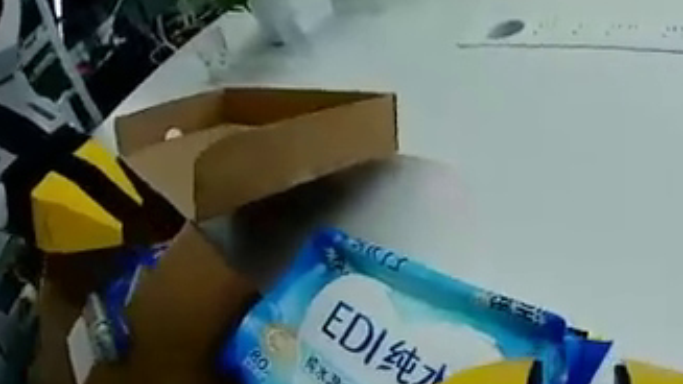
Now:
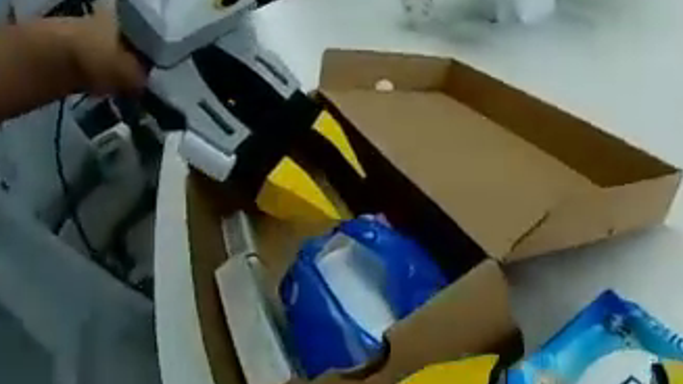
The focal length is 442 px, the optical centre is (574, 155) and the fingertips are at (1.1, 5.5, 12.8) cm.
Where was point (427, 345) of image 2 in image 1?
[162, 322]
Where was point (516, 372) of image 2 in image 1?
[243, 329]
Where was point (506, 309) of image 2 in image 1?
[239, 275]
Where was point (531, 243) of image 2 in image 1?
[211, 196]
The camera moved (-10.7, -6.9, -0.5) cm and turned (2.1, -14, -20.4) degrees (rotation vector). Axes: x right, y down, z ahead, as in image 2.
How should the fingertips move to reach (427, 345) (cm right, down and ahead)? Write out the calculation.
Same point in image 1: (162, 322)
Lens distortion: too large to triangulate
Depth ~ 17.9 cm
Right of the camera ~ -6.7 cm
Down from the camera ~ 8.6 cm
Offset = (right, down, depth) - fingertips = (-6.7, 8.6, 17.9) - (1.1, 5.5, 12.8) = (-7.8, 3.1, 5.1) cm
Between the fingers? no
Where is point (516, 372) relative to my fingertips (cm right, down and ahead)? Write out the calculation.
Same point in image 1: (243, 329)
Lens distortion: too large to triangulate
Depth ~ 19.3 cm
Right of the camera ~ -2.8 cm
Down from the camera ~ 10.4 cm
Offset = (right, down, depth) - fingertips = (-2.8, 10.4, 19.3) - (1.1, 5.5, 12.8) = (-3.9, 4.9, 6.5) cm
Between the fingers? no
